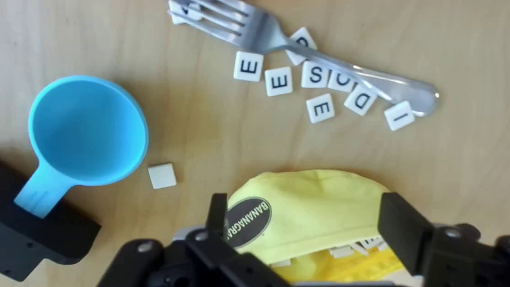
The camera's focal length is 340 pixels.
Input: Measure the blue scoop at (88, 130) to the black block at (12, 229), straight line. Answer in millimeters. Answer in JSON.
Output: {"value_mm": 80}
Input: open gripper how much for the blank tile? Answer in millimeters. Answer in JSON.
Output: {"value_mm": 20}
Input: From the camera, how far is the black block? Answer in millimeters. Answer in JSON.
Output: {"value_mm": 219}
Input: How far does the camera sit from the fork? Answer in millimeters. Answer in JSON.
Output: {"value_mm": 224}
